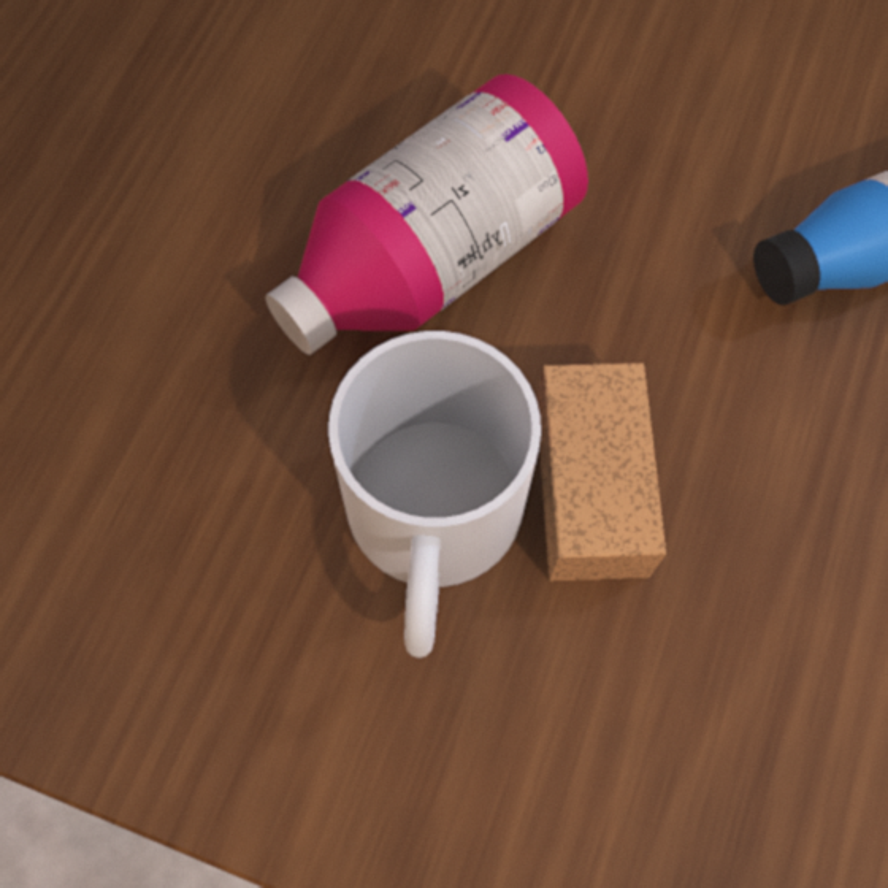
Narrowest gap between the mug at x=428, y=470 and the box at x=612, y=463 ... 0.9 cm
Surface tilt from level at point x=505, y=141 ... 14 degrees
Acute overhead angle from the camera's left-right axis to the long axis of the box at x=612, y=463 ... 88 degrees
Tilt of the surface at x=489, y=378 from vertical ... 0 degrees
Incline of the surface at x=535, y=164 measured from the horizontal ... 39 degrees
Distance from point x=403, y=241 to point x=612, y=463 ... 12.0 cm
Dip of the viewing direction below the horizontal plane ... 68 degrees
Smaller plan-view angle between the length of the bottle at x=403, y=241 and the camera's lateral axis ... 41 degrees
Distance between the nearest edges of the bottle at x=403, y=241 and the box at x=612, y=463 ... 5.0 cm
